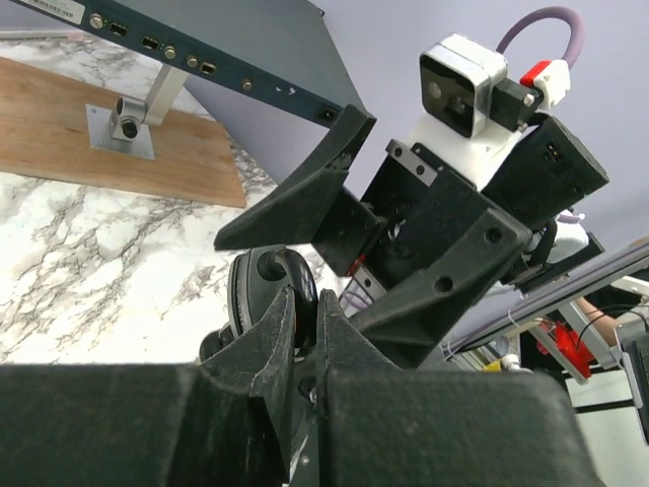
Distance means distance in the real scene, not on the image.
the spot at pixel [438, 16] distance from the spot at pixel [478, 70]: 578 mm
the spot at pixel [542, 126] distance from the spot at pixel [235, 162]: 698 mm
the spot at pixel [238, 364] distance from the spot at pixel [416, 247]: 168 mm
